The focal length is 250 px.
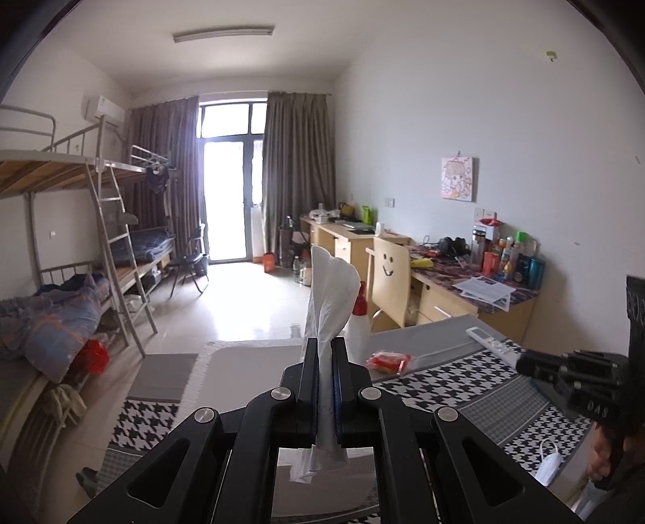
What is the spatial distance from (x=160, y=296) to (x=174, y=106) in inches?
111.04

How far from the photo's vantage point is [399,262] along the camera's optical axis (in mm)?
1183

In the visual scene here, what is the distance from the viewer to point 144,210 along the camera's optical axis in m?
2.906

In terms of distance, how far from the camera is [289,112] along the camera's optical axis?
10.176 ft

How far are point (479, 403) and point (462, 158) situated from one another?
149.9 centimetres

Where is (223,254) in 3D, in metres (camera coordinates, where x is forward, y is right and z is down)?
(3.702, -1.605, -0.414)

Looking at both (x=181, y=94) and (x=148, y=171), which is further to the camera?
(x=181, y=94)

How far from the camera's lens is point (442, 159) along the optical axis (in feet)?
4.878

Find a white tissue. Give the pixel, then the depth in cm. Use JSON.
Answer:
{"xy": [331, 290], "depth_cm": 13.6}

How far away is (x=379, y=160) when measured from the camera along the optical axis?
233.4cm

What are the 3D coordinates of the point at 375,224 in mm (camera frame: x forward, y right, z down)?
(2594, 540, -611)

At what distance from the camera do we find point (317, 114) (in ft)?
10.570

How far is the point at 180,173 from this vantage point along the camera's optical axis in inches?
114.57

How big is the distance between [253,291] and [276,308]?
49.8 centimetres

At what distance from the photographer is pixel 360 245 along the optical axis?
6.097ft

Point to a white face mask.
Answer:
[550, 468]

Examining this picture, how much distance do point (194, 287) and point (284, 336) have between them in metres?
1.567

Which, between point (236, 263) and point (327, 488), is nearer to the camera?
point (327, 488)

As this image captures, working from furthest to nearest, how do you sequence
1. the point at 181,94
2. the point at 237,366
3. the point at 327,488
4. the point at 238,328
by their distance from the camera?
the point at 181,94
the point at 238,328
the point at 237,366
the point at 327,488
